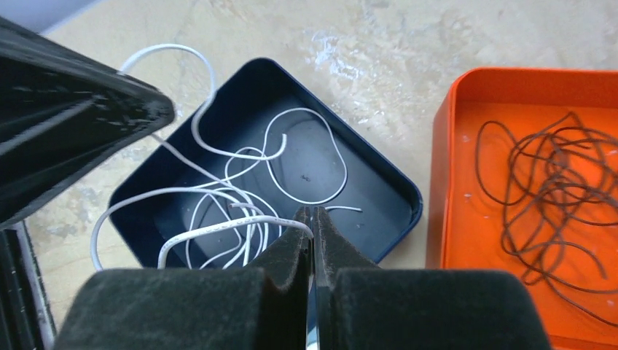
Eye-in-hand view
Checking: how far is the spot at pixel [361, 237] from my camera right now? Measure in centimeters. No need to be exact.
Close to 27 cm.
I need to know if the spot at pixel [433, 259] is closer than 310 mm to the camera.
Yep
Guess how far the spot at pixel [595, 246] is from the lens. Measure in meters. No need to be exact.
Its depth is about 0.24 m.
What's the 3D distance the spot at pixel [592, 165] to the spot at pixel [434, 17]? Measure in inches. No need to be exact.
Around 7 in, point to point.
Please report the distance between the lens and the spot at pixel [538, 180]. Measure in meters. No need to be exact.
The spot at pixel [538, 180] sits about 0.26 m away.
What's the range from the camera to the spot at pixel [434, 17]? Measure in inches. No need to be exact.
Approximately 12 in.
